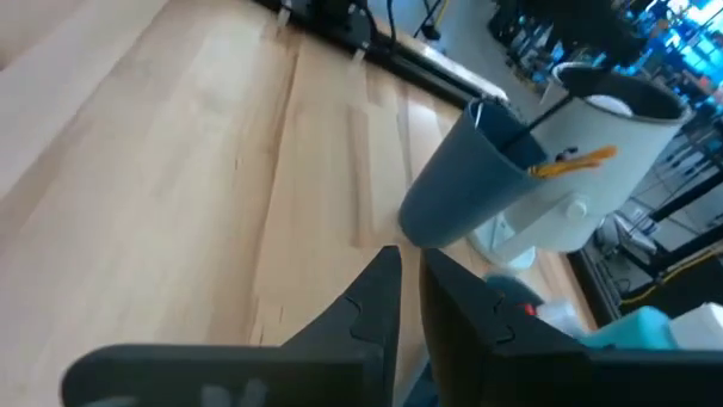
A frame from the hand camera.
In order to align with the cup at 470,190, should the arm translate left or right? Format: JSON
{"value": "right"}
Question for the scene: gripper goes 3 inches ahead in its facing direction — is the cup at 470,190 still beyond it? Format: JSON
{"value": true}
